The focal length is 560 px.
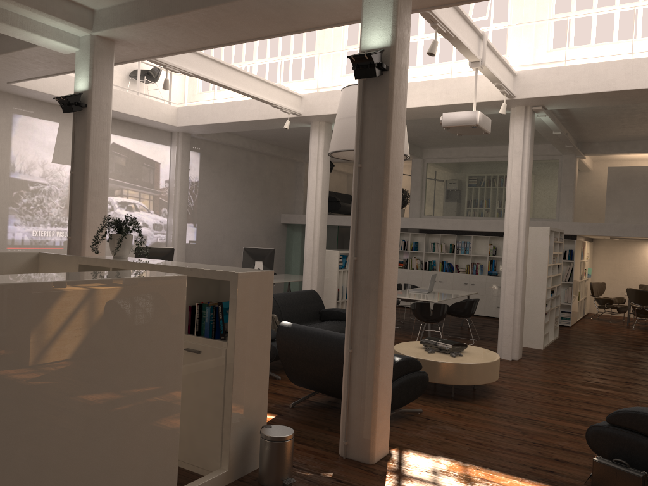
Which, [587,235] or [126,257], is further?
[587,235]

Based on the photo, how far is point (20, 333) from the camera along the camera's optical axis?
3356mm

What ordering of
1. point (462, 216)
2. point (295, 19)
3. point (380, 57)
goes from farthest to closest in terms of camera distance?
point (462, 216) → point (295, 19) → point (380, 57)

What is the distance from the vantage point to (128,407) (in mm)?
4062

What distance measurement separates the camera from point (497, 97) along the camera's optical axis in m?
10.6

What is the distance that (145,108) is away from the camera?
14.1m

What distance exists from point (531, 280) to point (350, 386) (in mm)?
8054

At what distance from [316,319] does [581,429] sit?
18.0 ft

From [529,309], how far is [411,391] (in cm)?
651

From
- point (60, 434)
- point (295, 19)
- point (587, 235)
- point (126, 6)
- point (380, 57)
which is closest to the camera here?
point (60, 434)

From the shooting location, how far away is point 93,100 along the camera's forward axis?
8.11 m

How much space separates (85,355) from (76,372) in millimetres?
122

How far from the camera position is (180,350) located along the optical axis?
448cm

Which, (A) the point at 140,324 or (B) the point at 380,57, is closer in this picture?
(A) the point at 140,324

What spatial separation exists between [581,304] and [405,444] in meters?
13.8

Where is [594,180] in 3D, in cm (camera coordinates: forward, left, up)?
(1972, -951, 219)

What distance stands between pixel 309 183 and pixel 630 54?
7153 millimetres

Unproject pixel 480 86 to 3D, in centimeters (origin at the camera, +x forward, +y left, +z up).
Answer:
(1075, -300, 300)

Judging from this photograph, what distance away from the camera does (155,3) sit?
7362 millimetres

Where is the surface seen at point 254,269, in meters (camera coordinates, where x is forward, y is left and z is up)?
(5.46, 0.67, -0.26)

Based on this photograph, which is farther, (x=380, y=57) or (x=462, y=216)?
(x=462, y=216)

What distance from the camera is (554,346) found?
12826 mm

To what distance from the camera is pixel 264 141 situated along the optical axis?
1893cm
